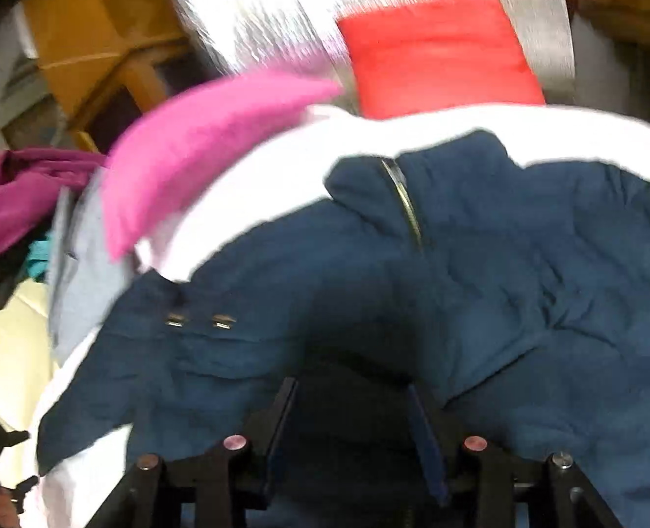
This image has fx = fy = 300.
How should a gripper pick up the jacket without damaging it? Pinch a fold of the fabric gently, away from the metal fastenings, and lift slowly so it doesn't snag.
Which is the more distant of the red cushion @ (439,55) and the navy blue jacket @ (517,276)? The red cushion
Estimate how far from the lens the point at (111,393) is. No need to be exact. About 19 cm
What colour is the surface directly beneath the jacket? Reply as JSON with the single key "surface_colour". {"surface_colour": "white"}
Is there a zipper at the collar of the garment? Yes, a gold-toned zipper is visible at the collar.
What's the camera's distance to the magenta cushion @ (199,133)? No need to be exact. About 33 cm
